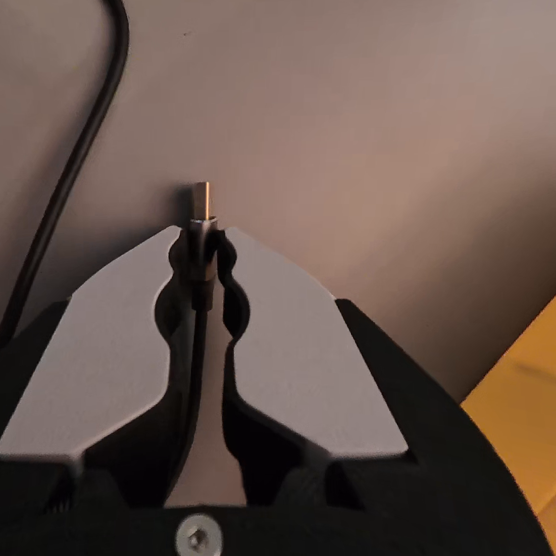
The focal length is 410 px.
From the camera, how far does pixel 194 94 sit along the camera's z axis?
0.136 metres

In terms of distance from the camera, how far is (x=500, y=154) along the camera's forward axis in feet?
0.630

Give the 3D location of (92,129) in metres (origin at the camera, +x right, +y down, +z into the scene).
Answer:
(-0.060, -0.048, 0.120)

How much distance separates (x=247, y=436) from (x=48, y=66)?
124 mm

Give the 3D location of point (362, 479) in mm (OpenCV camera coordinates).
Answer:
(12, 30, 66)

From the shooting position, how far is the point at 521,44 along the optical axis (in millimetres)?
187

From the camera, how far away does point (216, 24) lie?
0.135m

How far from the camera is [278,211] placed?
6.13 inches

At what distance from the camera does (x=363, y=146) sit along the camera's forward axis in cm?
16.6

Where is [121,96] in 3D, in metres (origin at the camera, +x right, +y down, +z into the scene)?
(-0.053, -0.061, 0.126)

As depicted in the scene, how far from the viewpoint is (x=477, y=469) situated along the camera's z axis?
7.0cm

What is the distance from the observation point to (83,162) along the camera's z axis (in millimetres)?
121

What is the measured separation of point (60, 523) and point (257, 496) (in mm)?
128

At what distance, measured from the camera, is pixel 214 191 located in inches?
5.68
